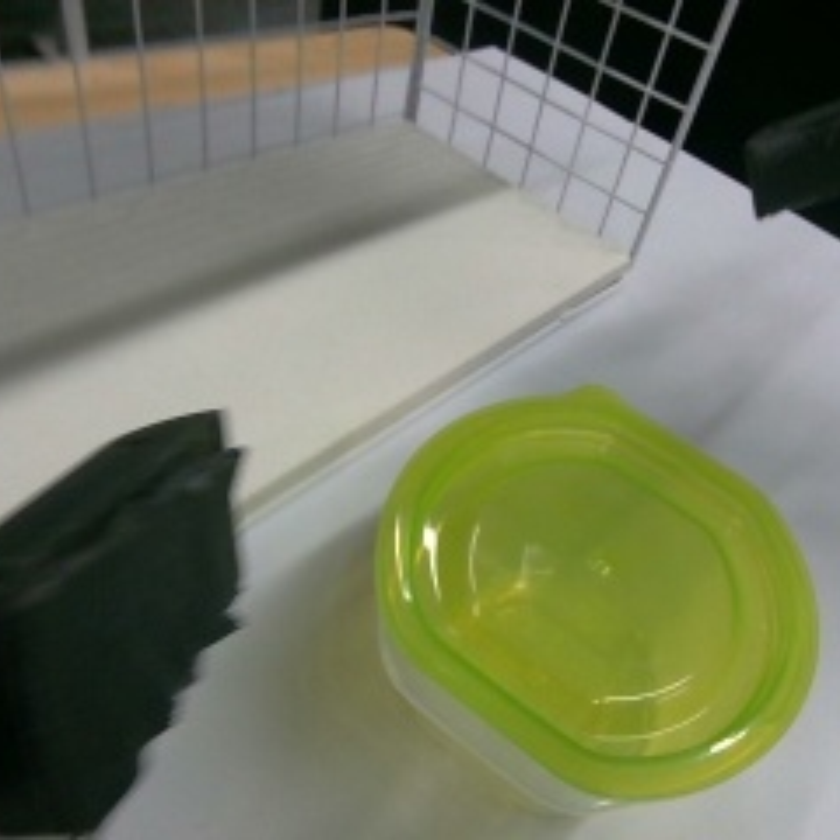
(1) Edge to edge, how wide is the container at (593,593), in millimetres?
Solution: 101 mm
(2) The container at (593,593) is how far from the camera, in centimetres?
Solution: 18 cm
